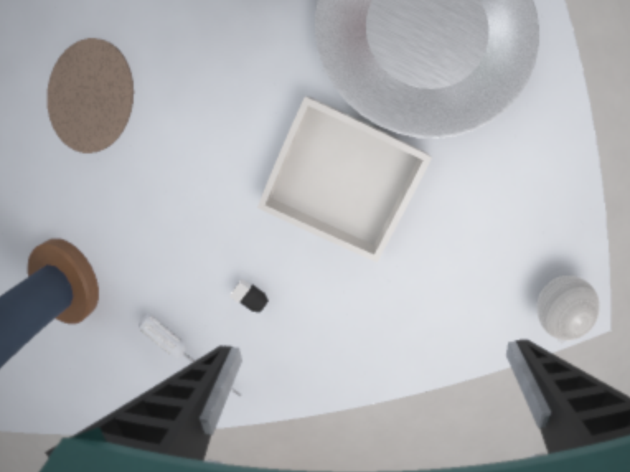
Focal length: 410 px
What would it take, sideways and vertically, for the arm to point at the coaster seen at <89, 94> in cm? Number only. Count left and down as positive.
Answer: [+24.3, -6.5]
What would it take, sideways and vertically, for the arm to point at the plate seen at <426, 28> in cm? Number only. Positive means left and down.
Answer: [-4.2, -9.9]
What would it take, sideways and vertically, for the arm to point at the spot at pixel <300, 98> in cm? Number only. Positive means left and down.
Answer: [+5.2, -4.6]
The tray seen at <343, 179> sideways from the fingers: how far in cm? Number only. Count left as positive.
Answer: +2.0
how much distance between gripper fingers and the screwdriver
Report lengths in cm. Number only.
Answer: 32.9
From the tips of the fingers, how far forward along the approach axis is the ball in cm? Number only.
Answer: 18.3
